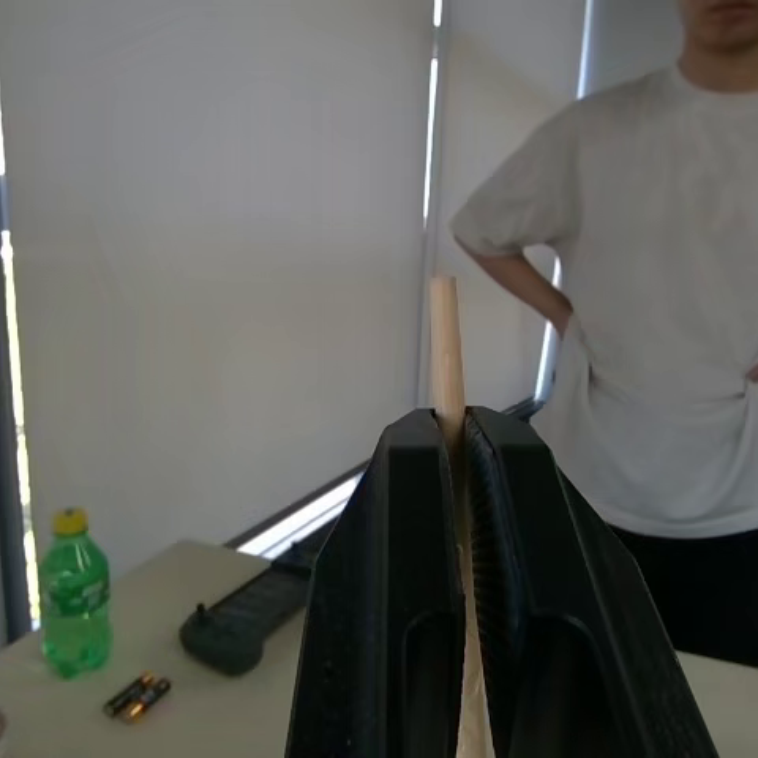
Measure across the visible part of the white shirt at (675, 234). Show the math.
Actual size ≈ 64.3 cm
Edges: (675, 68), (675, 537)
Size in the image = 537 − 68 = 469 px
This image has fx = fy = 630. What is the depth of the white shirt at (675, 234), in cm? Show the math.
Depth = focal length × actual size ÷ size in the image = 630 × 64.3 ÷ 469 = 86.4 cm
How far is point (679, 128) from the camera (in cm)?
83.0
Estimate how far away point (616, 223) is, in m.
0.875
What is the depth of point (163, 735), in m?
0.524
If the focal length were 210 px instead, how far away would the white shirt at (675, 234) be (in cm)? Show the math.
Depth = focal length × actual size ÷ size in the image = 210 × 64.3 ÷ 469 = 28.8 cm
